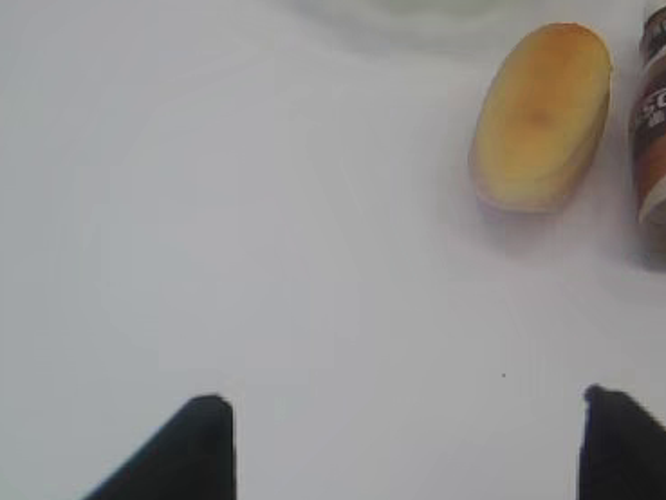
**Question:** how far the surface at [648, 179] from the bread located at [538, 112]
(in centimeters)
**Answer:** 5.8 cm.

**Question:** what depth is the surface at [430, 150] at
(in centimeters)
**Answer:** 47.8 cm.

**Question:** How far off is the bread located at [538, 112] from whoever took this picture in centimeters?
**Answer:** 39.9 cm.

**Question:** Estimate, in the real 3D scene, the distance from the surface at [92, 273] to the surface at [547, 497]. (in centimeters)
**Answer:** 24.4 cm.

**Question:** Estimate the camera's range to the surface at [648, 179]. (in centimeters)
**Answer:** 39.3 cm.

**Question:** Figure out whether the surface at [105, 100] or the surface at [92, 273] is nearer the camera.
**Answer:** The surface at [92, 273].

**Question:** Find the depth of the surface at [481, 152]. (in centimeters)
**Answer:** 40.6 cm.

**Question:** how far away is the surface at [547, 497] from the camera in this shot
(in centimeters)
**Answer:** 35.7 cm.

